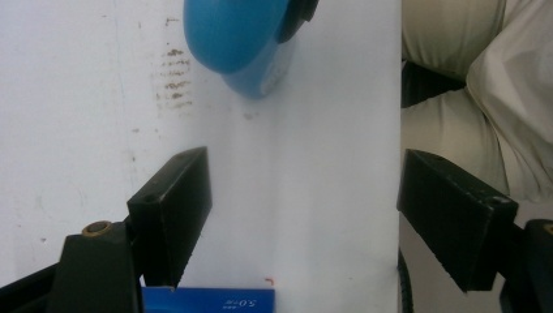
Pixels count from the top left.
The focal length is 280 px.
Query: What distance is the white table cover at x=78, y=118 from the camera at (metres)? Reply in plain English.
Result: From where the picture was taken, the white table cover at x=78, y=118 is about 0.313 m away.
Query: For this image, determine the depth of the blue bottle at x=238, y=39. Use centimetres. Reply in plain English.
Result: The distance from the camera to the blue bottle at x=238, y=39 is 14.1 cm.
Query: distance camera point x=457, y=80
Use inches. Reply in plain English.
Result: Along the camera's viewing axis, point x=457, y=80 is 19.1 in out.
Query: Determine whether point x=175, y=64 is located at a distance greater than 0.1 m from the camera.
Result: Yep.
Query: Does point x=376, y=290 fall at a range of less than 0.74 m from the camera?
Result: Yep.
